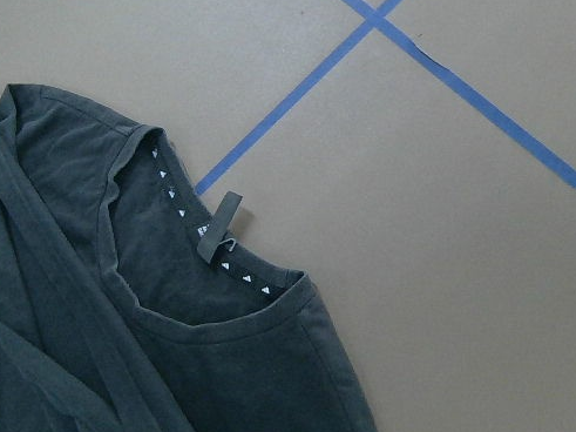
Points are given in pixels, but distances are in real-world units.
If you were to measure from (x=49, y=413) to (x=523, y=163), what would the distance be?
15.54 inches

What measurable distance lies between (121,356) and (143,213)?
112 millimetres

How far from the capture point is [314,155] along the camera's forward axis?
0.411m

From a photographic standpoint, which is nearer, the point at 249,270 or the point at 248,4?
the point at 249,270

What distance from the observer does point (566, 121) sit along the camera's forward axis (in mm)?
364

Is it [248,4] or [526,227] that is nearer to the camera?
[526,227]

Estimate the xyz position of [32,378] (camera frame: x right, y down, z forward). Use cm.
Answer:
(-20.0, 12.7, 42.4)

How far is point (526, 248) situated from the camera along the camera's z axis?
1.154 ft

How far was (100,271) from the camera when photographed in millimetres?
435

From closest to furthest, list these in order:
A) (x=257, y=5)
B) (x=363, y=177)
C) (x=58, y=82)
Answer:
(x=363, y=177) → (x=257, y=5) → (x=58, y=82)

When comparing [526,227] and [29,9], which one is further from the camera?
[29,9]

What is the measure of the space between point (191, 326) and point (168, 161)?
136mm

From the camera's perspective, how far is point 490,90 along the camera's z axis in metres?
0.384

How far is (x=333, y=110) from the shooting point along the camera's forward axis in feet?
1.364

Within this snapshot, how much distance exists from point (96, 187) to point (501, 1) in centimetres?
34.8

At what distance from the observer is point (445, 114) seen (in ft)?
1.277

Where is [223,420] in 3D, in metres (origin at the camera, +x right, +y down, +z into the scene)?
(-0.045, 0.142, 0.378)

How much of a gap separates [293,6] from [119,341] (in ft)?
0.993

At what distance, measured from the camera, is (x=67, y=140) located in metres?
0.479

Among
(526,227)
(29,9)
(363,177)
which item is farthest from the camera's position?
(29,9)

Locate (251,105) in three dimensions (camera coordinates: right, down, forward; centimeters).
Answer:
(-2.9, -9.0, 43.8)

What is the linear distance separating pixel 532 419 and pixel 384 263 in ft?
0.424

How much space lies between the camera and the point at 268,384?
37.3 cm
